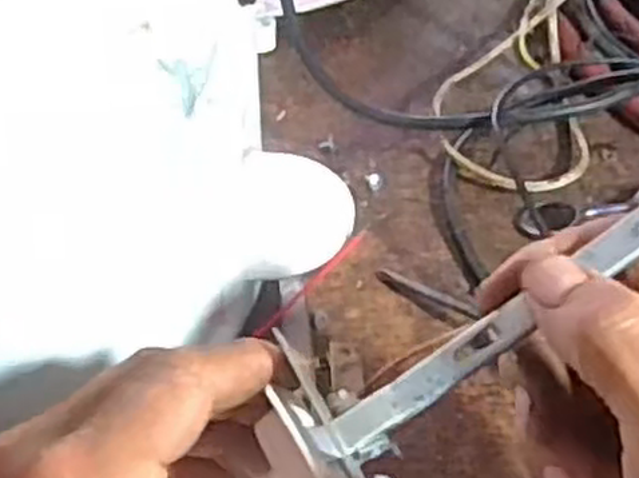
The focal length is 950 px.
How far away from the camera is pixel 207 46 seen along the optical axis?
0.952 feet

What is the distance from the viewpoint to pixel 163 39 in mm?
265

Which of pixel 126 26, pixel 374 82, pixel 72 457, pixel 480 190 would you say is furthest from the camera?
pixel 374 82

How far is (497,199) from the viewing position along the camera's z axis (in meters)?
0.455

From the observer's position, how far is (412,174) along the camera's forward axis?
1.534 feet

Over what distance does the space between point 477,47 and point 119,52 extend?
0.321m

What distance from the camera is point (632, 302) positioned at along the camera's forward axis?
0.785ft

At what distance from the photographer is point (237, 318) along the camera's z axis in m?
0.388

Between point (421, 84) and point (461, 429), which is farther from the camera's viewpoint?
point (421, 84)

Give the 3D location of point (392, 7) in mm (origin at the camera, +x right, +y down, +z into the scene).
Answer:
(43, -137, 564)

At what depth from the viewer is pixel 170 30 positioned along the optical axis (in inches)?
10.53

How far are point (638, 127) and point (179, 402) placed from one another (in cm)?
32.5

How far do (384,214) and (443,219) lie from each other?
0.028m

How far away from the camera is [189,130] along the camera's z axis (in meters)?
0.292

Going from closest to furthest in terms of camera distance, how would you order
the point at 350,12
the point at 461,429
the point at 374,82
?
the point at 461,429
the point at 374,82
the point at 350,12

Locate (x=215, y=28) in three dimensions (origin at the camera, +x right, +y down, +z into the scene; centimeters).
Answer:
(-3.2, -6.5, 29.2)

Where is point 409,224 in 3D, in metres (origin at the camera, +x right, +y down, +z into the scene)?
(0.042, -0.007, 0.445)

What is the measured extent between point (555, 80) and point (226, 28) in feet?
0.852

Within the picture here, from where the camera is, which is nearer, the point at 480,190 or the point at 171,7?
the point at 171,7

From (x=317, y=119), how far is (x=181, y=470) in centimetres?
25.2

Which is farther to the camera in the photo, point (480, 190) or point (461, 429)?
point (480, 190)

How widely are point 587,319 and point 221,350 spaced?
0.095 metres

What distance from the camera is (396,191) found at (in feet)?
1.510
